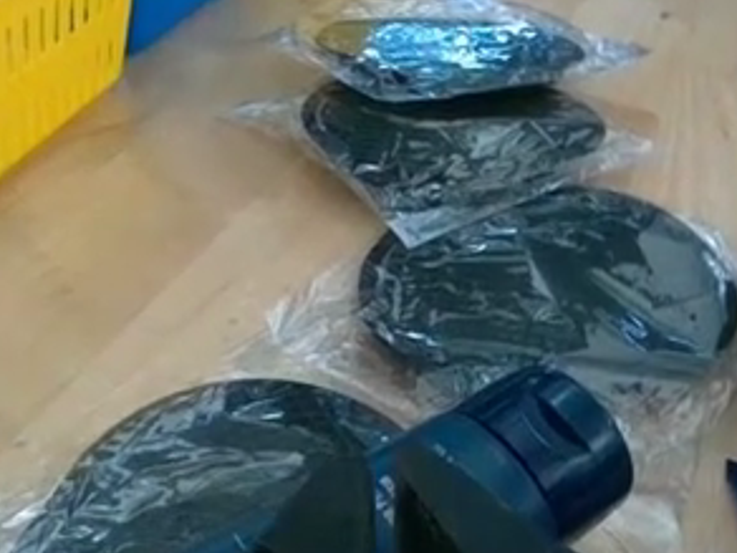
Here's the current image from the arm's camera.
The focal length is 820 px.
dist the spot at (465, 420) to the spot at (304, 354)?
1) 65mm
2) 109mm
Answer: 1) 65mm
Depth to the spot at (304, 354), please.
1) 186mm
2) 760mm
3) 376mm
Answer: 1) 186mm
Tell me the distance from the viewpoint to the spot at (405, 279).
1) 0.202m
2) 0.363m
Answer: 1) 0.202m
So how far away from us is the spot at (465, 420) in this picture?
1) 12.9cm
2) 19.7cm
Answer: 1) 12.9cm
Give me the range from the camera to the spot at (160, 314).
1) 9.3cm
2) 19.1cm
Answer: 2) 19.1cm
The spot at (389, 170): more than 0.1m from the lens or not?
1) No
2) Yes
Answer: 2) Yes
